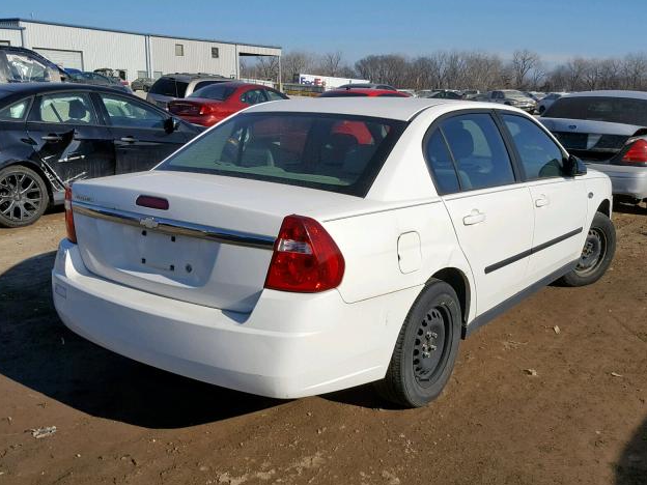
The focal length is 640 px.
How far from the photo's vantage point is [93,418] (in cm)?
326

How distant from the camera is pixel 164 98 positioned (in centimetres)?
1692

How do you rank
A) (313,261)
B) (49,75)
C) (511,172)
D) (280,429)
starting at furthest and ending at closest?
(49,75) > (511,172) > (280,429) > (313,261)

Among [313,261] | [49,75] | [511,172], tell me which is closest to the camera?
[313,261]

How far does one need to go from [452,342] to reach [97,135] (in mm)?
5311

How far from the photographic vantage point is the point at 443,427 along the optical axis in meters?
3.28

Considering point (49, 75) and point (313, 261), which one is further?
point (49, 75)

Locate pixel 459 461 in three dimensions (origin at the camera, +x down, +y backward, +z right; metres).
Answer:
(1.02, -2.99, 0.64)

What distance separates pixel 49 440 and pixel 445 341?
2.09m

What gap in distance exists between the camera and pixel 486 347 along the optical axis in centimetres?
435

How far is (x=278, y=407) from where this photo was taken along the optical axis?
3.44 meters

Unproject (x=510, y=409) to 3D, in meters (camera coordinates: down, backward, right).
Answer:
(0.91, -3.50, 1.02)

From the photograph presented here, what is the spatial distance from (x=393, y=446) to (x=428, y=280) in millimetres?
828

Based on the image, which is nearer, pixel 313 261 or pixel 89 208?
pixel 313 261

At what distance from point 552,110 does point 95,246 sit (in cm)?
775

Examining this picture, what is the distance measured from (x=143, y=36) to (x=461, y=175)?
5517 centimetres

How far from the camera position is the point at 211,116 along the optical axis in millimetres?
12469

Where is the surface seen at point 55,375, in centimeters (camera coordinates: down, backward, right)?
(77, -370, -155)

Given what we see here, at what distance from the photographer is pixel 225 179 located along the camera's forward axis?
11.0ft

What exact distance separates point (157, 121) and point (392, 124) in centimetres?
534

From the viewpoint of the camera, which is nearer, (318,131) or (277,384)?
(277,384)

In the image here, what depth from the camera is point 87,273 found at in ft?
10.8

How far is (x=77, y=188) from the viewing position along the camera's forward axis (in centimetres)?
337
